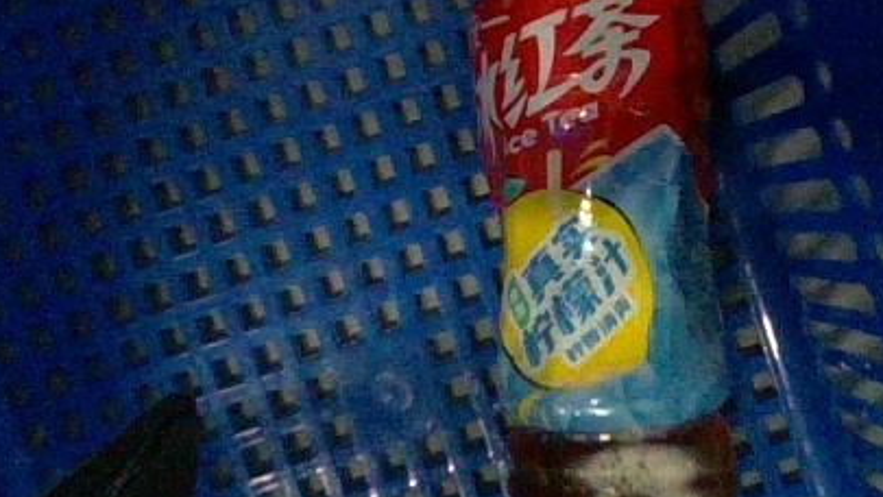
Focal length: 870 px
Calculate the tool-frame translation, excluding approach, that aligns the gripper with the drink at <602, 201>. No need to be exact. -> 2 centimeters right, 4 centimeters down
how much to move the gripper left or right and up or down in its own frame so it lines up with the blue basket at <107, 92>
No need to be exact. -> 13 centimeters left, 3 centimeters down
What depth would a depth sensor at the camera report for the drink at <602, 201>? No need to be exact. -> approximately 22 centimeters
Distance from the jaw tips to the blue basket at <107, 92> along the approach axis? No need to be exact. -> approximately 19 centimeters
